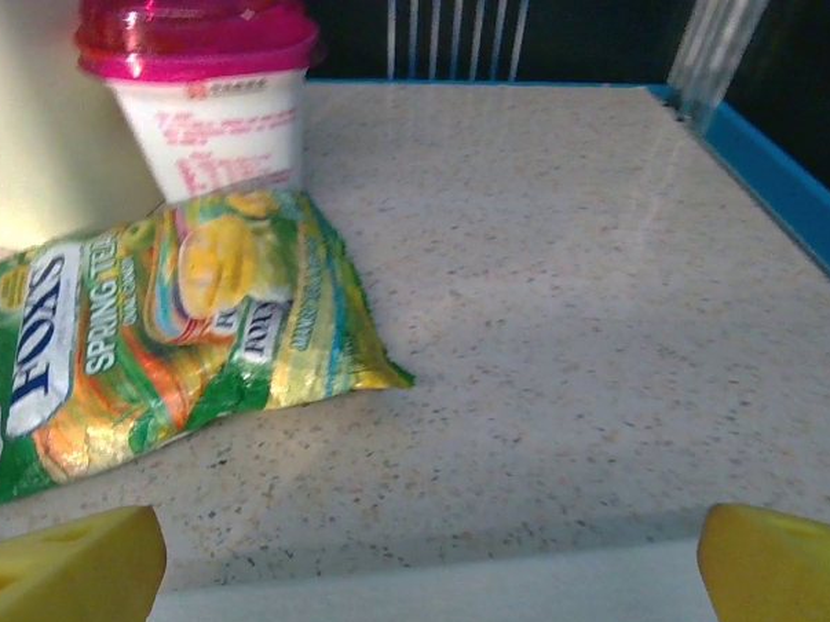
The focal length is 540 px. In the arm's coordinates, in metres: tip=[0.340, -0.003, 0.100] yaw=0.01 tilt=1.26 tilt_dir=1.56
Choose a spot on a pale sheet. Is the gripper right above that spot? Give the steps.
Pale sheet: at (420, 619)
Where the gripper would land: below the image
Gap right in the image ≈ 0.003 m
Gap up in the image ≈ 0.014 m
Image right, in the arm's axes = (cos(yaw), sin(yaw)) = (cos(0.01), sin(0.01)) = (1.000, 0.010)
Image up, in the arm's axes = (-sin(yaw), cos(yaw)) = (-0.010, 1.000)
Move = gap right × image right + gap up × image up = 0.003 × (1.000, 0.010) + 0.014 × (-0.010, 1.000) = (0.003, 0.014) m
New position = tip + move = (0.340, -0.003) + (0.003, 0.014) = (0.343, 0.011) m
Length of the move = √(0.003² + 0.014²) = 0.014 m
Lined up (within 0.02 m)? 0.014 < 0.02, so yes
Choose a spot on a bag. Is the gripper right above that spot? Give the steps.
Bag: at (158, 346)
Where the gripper would land: below the image
Gap right in the image ≈ -0.091 m
Gap up in the image ≈ 0.091 m
Image right, in the arm's axes = (cos(yaw), sin(yaw)) = (cos(0.01), sin(0.01)) = (1.000, 0.010)
Image up, in the arm's axes = (-sin(yaw), cos(yaw)) = (-0.010, 1.000)
Move = gap right × image right + gap up × image up = -0.091 × (1.000, 0.010) + 0.091 × (-0.010, 1.000) = (-0.092, 0.090) m
New position = tip + move = (0.340, -0.003) + (-0.092, 0.090) = (0.248, 0.087) m
Length of the move = √((-0.092)² + 0.090²) = 0.129 m
Lined up (within 0.02 m)? 0.129 ≥ 0.02, so no
